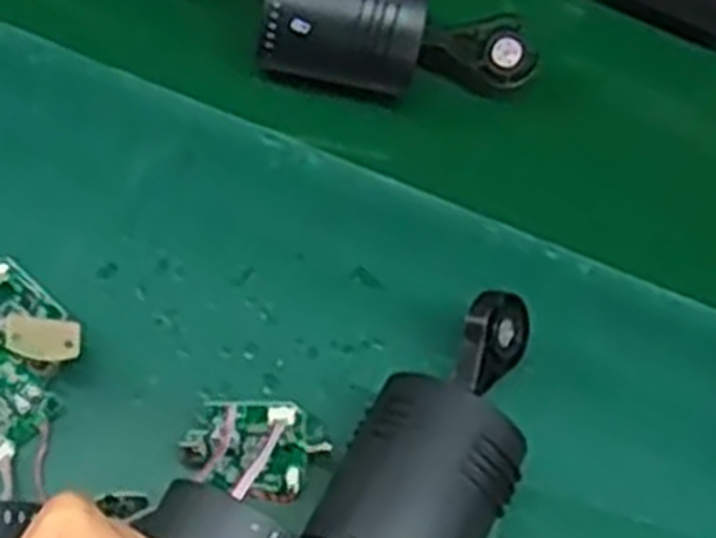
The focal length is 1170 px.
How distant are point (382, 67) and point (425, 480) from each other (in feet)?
0.590

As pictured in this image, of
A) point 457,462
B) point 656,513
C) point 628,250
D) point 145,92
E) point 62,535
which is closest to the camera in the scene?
point 62,535

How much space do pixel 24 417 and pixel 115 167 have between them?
0.379ft

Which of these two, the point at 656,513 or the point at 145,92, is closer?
the point at 656,513

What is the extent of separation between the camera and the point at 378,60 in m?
0.480

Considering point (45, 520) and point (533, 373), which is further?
point (533, 373)

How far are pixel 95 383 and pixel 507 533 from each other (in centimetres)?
16.1

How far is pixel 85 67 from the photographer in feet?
1.624

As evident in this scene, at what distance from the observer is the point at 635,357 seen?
469 millimetres

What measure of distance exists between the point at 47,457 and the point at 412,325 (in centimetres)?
14.7

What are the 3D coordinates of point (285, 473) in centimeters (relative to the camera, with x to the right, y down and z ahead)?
(-2.6, 7.3, 41.5)

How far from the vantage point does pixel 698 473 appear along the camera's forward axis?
0.450 m

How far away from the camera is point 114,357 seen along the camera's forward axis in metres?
0.439

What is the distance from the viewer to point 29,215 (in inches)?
18.19

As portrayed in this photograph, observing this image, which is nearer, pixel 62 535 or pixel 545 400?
pixel 62 535

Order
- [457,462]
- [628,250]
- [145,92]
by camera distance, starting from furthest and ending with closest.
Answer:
[628,250], [145,92], [457,462]

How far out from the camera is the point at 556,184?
57.9 cm

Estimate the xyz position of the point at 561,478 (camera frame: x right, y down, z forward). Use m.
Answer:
(0.075, 0.078, 0.441)

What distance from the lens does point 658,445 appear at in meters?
0.453

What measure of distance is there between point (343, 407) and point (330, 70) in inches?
5.50

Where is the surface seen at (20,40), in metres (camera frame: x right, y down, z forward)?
(-0.146, -0.099, 0.497)

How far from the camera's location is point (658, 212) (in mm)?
570

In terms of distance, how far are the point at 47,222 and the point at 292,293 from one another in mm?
102
